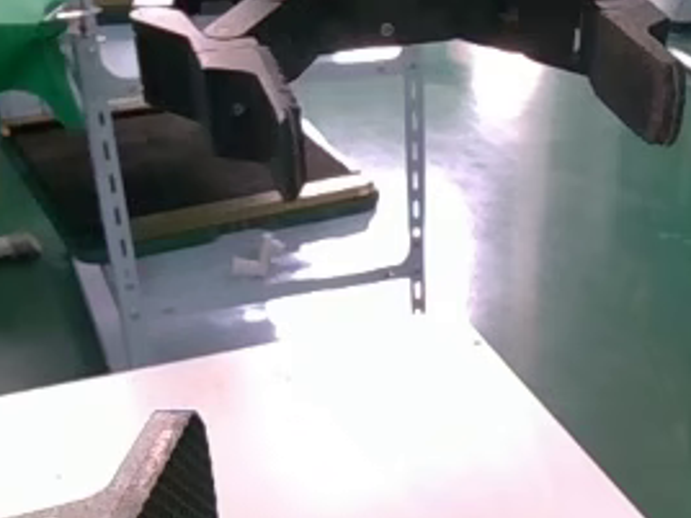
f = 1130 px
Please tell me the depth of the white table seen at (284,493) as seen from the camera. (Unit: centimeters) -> It's 96 cm away.
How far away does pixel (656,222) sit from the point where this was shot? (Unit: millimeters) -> It's about 3010 mm away.
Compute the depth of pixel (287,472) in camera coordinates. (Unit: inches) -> The depth is 39 in.
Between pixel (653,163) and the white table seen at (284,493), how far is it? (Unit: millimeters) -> I get 2635 mm.
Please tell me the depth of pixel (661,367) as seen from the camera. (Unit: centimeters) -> Around 241 cm.
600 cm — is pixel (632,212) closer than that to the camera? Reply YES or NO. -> YES.
